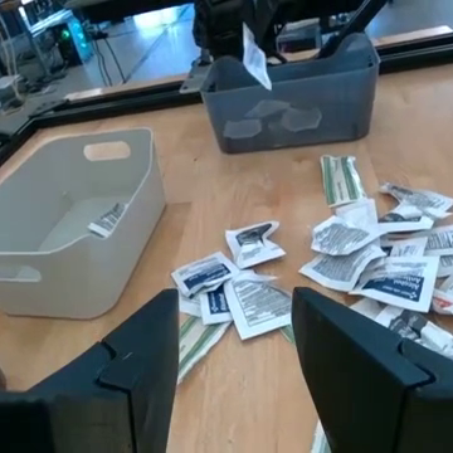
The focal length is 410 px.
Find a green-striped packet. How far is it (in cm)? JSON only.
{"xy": [340, 175], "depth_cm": 41.0}
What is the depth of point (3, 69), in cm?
415.2
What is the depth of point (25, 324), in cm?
34.4
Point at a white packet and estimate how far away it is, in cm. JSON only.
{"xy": [254, 249], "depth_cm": 34.0}
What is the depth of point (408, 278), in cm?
27.1
